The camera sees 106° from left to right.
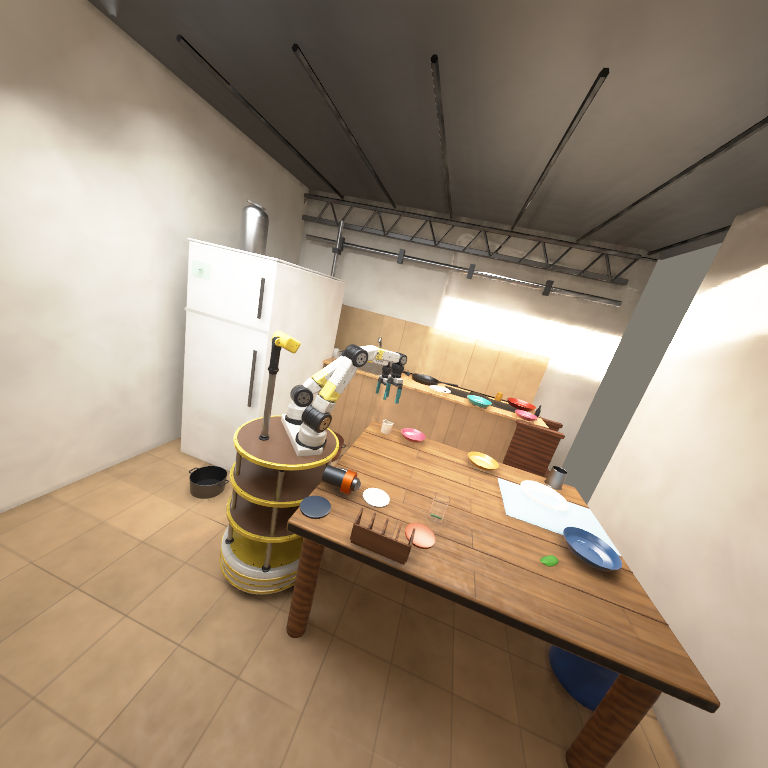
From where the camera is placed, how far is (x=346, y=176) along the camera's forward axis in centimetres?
302.1

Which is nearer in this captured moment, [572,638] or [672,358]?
[572,638]

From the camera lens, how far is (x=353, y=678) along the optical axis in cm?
141.7

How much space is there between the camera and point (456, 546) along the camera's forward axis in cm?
133.6

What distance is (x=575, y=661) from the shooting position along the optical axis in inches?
61.14

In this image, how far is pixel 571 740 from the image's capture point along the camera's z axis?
138.6cm

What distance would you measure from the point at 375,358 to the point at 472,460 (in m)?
1.163

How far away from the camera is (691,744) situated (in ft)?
4.506

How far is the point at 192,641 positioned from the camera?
1.407 m

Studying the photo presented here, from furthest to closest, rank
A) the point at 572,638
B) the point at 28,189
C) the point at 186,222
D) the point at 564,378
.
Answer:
the point at 564,378 > the point at 186,222 > the point at 28,189 > the point at 572,638

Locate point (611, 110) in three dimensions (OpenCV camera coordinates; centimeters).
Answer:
(110.4, -132.7, 140.1)

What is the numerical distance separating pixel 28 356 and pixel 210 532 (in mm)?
1509

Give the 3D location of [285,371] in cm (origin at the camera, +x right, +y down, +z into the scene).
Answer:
(-88.3, -11.2, 258.8)

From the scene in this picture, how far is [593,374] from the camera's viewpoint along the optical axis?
3.381 meters

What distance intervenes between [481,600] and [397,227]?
12.164 ft

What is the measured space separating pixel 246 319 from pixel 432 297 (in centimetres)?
227.7

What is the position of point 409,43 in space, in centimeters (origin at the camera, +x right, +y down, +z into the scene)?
(11.6, -154.3, 130.9)

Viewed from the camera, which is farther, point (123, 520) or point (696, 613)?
point (123, 520)

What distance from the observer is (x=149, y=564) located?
1697 mm

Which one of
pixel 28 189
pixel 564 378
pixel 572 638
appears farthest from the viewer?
pixel 564 378

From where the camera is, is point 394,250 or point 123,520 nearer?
point 123,520

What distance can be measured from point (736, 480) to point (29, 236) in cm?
399.4

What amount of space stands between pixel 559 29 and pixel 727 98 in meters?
0.787
